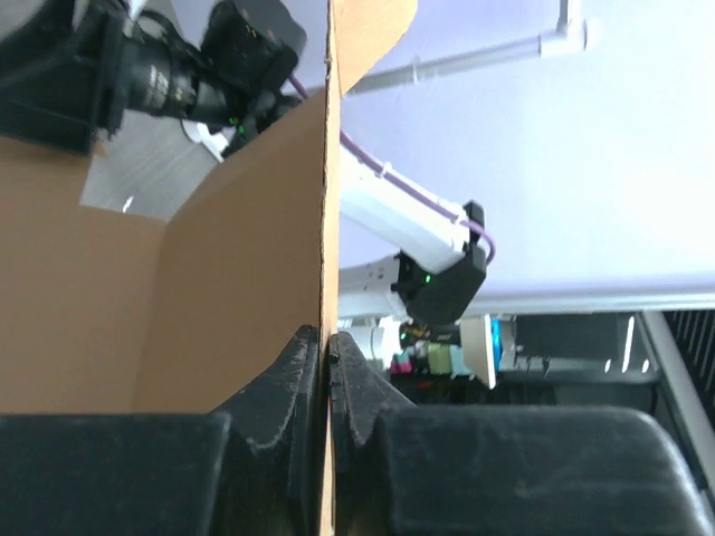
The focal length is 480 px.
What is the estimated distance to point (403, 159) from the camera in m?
0.855

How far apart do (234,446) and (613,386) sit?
554.2cm

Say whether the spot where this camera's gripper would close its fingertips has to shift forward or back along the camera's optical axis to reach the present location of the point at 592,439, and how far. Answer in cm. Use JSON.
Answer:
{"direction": "back", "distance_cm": 11.6}

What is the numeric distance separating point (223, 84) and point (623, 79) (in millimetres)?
610

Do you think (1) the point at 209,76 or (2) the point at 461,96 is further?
(2) the point at 461,96

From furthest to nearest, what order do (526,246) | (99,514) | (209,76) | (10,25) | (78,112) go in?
(526,246), (10,25), (209,76), (78,112), (99,514)

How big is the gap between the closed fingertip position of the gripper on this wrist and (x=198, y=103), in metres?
0.303

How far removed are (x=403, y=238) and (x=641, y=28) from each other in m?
0.490

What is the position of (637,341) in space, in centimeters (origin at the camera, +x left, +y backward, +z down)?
(-261.0, -464.8, 68.6)

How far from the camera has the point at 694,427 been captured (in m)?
3.980

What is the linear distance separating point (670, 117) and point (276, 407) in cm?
85.5

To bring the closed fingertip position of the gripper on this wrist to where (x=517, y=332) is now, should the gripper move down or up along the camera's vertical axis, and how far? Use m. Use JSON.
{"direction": "down", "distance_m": 0.130}

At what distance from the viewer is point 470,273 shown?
505mm

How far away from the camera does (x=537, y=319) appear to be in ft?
3.645

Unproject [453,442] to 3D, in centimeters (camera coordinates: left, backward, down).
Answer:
(-0.6, -3.2, 1.2)

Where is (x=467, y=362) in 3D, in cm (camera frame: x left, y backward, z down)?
(-30.8, -138.0, 26.6)

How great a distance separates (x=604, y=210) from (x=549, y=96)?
0.230 meters

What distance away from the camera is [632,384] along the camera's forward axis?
476.7 centimetres

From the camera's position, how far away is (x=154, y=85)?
0.350 metres

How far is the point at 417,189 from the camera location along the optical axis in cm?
48.9

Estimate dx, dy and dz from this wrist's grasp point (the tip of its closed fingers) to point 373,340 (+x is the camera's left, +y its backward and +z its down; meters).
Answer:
(-0.044, -0.872, 0.133)

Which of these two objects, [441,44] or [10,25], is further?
[441,44]

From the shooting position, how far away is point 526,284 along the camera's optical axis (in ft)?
3.179

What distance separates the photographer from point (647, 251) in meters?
0.881

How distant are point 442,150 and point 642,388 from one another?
483.0 cm

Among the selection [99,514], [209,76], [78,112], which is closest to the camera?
[99,514]

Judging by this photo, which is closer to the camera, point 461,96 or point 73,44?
point 73,44
